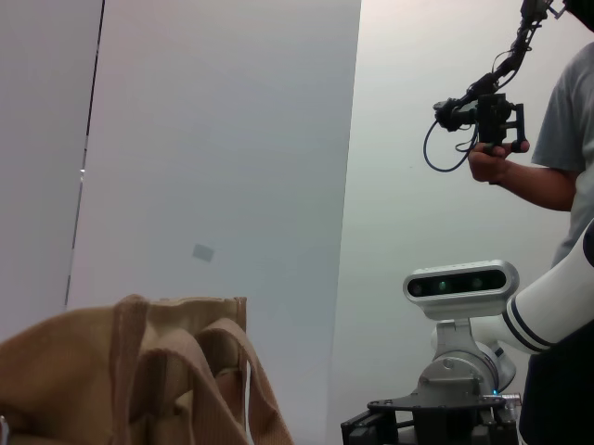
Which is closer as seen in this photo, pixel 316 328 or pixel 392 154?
pixel 316 328

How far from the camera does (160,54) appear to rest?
91.0cm

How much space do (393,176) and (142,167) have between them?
93.9 centimetres

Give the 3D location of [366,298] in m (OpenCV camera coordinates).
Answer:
(0.224, 0.218, 1.682)

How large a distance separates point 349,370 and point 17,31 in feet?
4.235

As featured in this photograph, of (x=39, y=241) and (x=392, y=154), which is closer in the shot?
(x=39, y=241)

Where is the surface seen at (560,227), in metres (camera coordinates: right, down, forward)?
(0.769, 0.007, 1.632)

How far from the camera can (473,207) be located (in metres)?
1.630

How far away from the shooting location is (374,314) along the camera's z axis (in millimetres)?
1682

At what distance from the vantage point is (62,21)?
2.755 ft

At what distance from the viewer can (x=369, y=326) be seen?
169.0cm

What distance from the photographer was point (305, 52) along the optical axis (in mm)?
877

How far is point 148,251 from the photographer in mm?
880

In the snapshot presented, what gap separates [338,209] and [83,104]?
437mm

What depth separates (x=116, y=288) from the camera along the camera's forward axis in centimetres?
88.1

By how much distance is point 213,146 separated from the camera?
2.895ft

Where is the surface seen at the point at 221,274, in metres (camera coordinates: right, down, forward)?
(-0.106, 0.076, 0.861)

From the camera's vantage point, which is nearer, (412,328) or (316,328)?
(316,328)

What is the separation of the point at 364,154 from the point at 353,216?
191mm

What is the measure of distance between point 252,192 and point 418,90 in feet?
3.248

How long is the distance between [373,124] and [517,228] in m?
0.507
